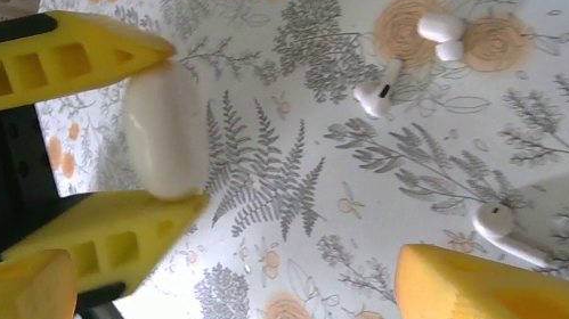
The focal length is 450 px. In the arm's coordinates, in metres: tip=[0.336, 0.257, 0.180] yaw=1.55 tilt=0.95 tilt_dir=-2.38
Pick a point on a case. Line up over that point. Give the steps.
Case: at (164, 128)
Spot straight below the gripper: (470, 215)
Offset right in the image ~ -0.041 m
Offset up in the image ~ 0.034 m
Image right, in the arm's axes = (cos(yaw), sin(yaw)) = (cos(1.55), sin(1.55)) = (0.021, 1.000)
Image up, in the arm's axes = (-sin(yaw), cos(yaw)) = (-1.000, 0.021)
Move = offset right * image right + offset up * image up = -0.041 * (0.021, 1.000) + 0.034 * (-1.000, 0.021) = (-0.035, -0.040) m
New position = tip + move = (0.336, 0.257) + (-0.035, -0.040) = (0.301, 0.217) m
Distance to move = sqrt((-0.035)**2 + (-0.040)**2) = 0.053 m
Lined up before the move (within 0.02 m)? 0.053 >= 0.02, so no
